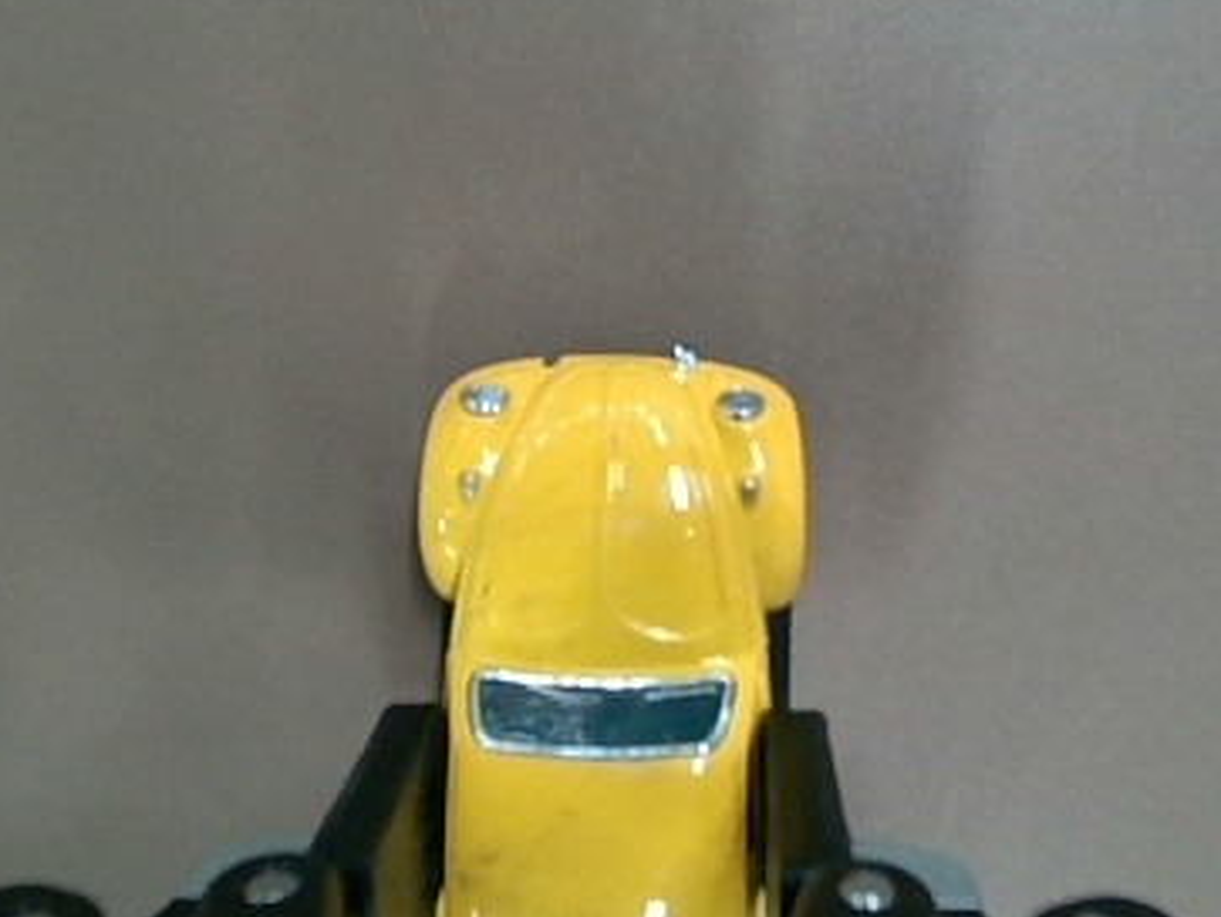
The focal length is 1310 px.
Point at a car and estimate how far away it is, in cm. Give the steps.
Position in the image: (612, 659)
Edges: (446, 731), (770, 731)
Span in the image = 770 − 446 = 324 px
True span ≈ 3.6 cm
Depth = focal length × true span / span in the image = 1310 × 3.6 / 324 = 14.6 cm
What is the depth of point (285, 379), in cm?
17.4
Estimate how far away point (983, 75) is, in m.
0.172
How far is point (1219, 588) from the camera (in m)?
0.177
